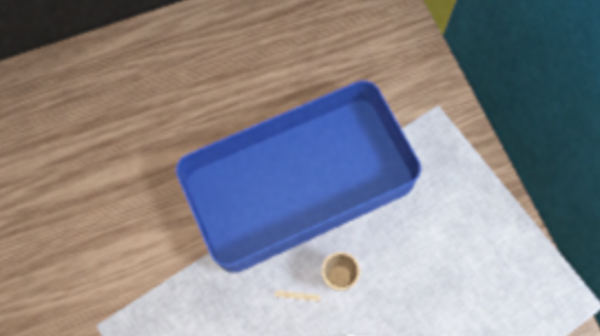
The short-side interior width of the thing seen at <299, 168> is 6 in.
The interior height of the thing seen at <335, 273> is 2 in.
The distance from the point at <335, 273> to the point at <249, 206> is 6 in.
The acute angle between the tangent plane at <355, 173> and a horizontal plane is 0 deg.
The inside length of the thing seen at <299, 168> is 12 in.
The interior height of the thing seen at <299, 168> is 2 in.
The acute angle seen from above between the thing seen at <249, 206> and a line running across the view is 25 deg.
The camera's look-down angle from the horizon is 70 deg.
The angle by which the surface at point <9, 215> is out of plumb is 90 deg.
